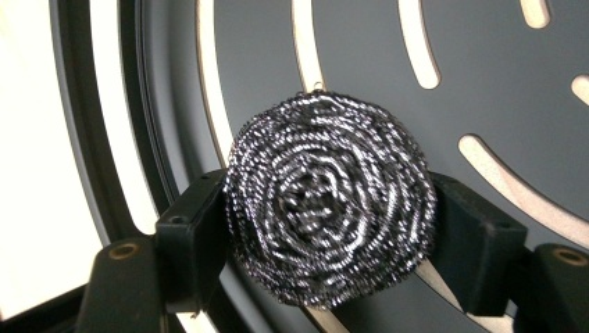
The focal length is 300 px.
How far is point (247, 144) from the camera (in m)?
0.070
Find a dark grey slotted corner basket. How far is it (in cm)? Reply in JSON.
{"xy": [502, 99], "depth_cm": 10.8}
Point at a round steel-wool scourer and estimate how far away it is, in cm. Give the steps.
Position in the image: (329, 193)
Edges: (293, 97), (359, 296)
Apparent span = √((359 - 293)² + (296 - 97)²) = 210 px
Actual span ≈ 4.7 cm
Depth = focal length × actual span / apparent span = 300 × 4.7 / 210 = 6.7 cm
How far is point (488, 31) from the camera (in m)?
0.109
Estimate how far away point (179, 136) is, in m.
0.124
